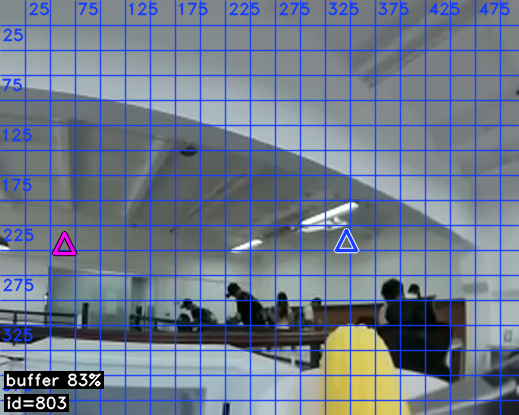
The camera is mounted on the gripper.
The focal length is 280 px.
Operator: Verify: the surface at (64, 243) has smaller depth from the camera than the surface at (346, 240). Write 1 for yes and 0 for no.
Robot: 1
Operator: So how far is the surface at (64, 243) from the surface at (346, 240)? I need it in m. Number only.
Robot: 5.03
